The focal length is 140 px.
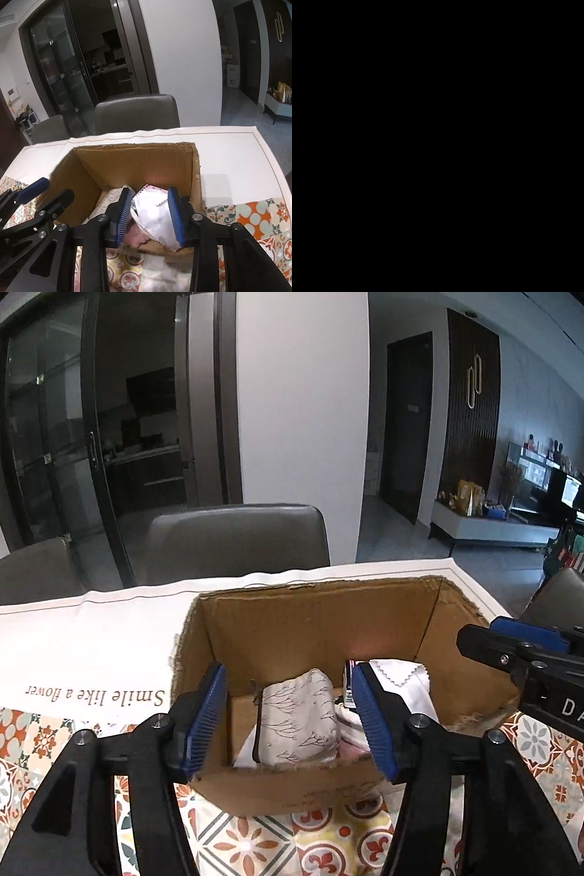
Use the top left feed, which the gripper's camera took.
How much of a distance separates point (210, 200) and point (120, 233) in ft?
0.81

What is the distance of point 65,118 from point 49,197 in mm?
1884

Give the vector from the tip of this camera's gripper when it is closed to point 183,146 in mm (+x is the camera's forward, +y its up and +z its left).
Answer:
(62, 44, -48)

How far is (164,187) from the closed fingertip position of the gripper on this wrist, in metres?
0.14

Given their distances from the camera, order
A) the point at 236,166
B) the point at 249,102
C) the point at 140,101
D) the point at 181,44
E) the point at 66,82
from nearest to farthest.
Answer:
the point at 236,166, the point at 140,101, the point at 181,44, the point at 66,82, the point at 249,102

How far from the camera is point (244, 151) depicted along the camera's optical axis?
330 mm

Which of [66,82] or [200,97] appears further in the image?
[66,82]

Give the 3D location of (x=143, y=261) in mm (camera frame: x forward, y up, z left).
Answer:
(186, -209, 6)

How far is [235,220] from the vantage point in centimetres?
20.3

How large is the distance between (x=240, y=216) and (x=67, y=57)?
1823 mm

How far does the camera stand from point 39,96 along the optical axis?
4.472 ft

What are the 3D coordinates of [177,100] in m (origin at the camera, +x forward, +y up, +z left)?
(1.215, 0.422, -0.289)

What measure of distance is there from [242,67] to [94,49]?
3.57 metres

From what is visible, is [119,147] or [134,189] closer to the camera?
[119,147]

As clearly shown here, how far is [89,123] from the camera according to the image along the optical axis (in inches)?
68.79

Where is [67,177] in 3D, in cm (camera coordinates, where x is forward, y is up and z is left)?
(22.9, -5.8, 15.0)

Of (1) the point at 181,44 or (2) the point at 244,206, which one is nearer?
(2) the point at 244,206

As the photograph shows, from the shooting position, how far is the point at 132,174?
25.1cm

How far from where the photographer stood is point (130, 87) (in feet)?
10.04

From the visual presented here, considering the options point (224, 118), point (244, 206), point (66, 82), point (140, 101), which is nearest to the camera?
point (244, 206)

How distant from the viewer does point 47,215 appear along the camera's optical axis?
0.09 meters

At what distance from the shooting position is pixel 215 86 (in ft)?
3.40

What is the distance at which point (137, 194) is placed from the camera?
0.23 meters

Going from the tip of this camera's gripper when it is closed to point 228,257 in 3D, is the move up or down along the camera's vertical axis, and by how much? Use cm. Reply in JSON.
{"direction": "down", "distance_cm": 1.9}

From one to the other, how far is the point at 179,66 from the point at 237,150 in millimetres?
943

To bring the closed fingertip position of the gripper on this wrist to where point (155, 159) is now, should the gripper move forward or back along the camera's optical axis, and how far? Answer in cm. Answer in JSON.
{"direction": "forward", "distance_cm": 8.9}

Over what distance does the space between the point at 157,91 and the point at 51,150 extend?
98.8 centimetres
